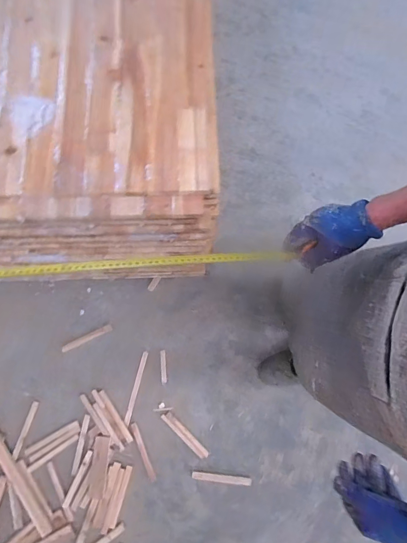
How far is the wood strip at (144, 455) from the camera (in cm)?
113.5
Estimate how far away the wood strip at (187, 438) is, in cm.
114.5
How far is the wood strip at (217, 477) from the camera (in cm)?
112.4
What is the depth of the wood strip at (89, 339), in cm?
123.0
